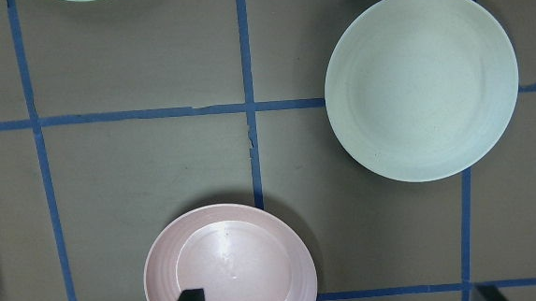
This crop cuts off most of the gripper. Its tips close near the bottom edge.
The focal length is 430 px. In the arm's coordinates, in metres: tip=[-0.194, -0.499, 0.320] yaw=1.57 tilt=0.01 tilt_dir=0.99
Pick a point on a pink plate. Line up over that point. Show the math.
Pink plate: pixel (231, 250)
Where the gripper would land: (312, 156)
Error right in the picture ~ -0.096 m
Error up in the picture ~ -0.111 m
Picture right, in the arm's axes = (cos(yaw), sin(yaw)) = (cos(1.57), sin(1.57)) = (0.001, 1.000)
Picture up, in the arm's axes = (-sin(yaw), cos(yaw)) = (-1.000, 0.001)
Move = error right * picture right + error up * picture up = -0.096 * (0.001, 1.000) + (-0.111) * (-1.000, 0.001) = (0.111, -0.096) m
Goal = tip + move = (-0.194, -0.499) + (0.111, -0.096) = (-0.083, -0.595) m
Distance to move = sqrt(0.111**2 + (-0.096)**2) = 0.147 m
Already lined up (within 0.02 m)? 0.147 >= 0.02, so no
